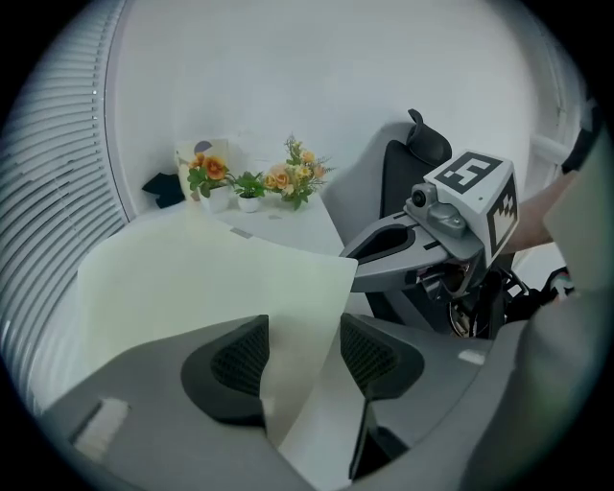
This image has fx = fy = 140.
Question: What is the distance between the camera and the spot at (358, 198)?
A: 902 mm B: 626 mm C: 435 mm
Answer: B

Question: What is the distance between the camera and the spot at (212, 175)?
A: 107 mm B: 271 mm C: 171 mm D: 68 mm
Answer: B

Question: What is the distance between the camera and the spot at (223, 164)?
A: 902 mm B: 421 mm C: 616 mm D: 288 mm
Answer: D

Question: What is the distance between the camera and the spot at (248, 188)?
A: 701 mm B: 332 mm C: 157 mm D: 74 mm
Answer: B

Question: What is the distance between the camera and the spot at (309, 133)?
A: 681 mm B: 1026 mm C: 300 mm D: 452 mm
Answer: D

Question: What is the distance between the camera and the spot at (208, 195)?
A: 290 mm B: 34 mm C: 70 mm D: 142 mm
Answer: A

